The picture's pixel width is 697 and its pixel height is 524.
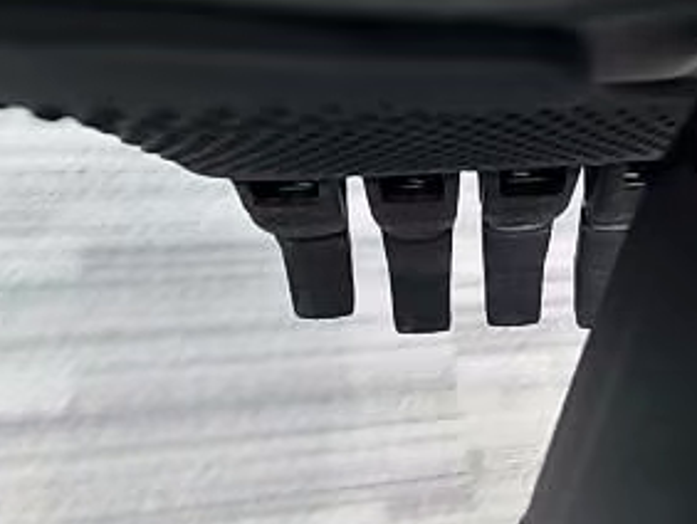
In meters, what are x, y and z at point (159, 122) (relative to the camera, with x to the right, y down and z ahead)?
(-0.019, -0.014, 0.080)

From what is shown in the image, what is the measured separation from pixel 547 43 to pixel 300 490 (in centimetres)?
56.6

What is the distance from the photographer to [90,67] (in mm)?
68

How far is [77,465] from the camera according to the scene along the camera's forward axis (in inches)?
23.28

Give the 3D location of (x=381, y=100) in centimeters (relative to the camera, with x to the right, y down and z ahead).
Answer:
(0.3, -1.6, 7.3)

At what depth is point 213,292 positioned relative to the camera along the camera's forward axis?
0.630 meters

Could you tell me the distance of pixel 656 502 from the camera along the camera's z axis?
0.206 ft

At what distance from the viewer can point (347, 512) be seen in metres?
0.588

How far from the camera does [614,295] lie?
7.1cm

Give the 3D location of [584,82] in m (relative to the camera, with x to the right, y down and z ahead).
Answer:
(0.022, -0.017, 0.068)

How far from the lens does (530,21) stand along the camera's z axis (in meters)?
0.059

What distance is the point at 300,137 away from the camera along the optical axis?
85mm

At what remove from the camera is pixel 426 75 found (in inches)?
2.63
